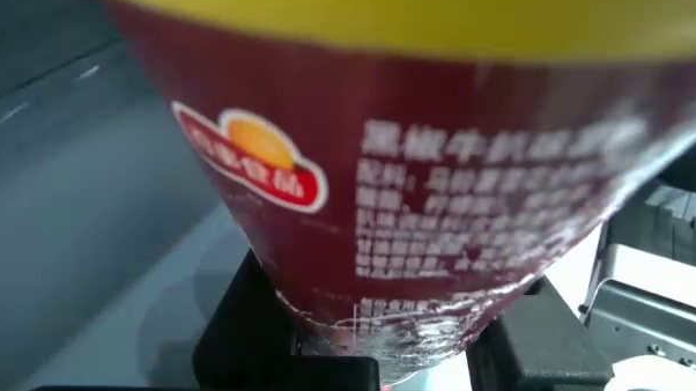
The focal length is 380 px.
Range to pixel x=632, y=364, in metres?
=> 0.325m
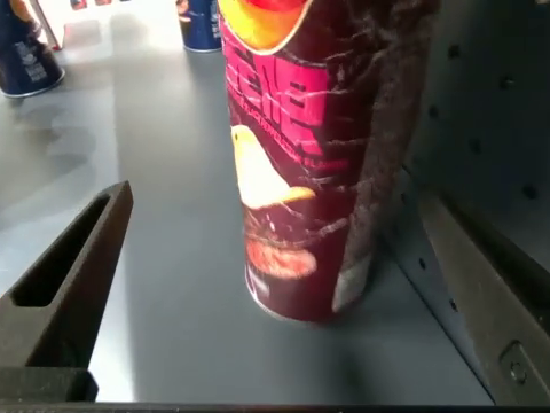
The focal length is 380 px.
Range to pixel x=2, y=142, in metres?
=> 0.322m
